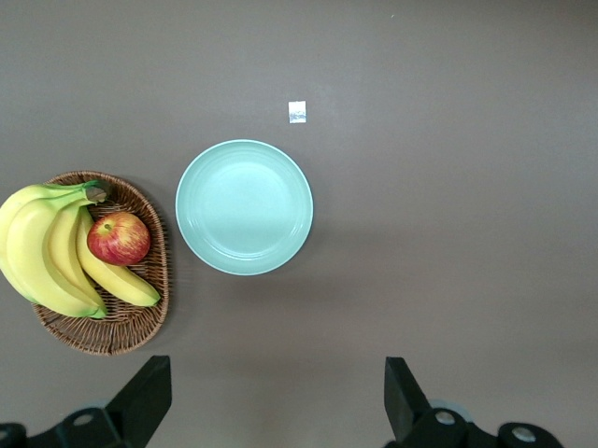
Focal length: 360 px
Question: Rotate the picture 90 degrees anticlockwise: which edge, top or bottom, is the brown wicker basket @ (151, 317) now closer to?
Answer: bottom

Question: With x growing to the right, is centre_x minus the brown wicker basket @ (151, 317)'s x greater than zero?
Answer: yes

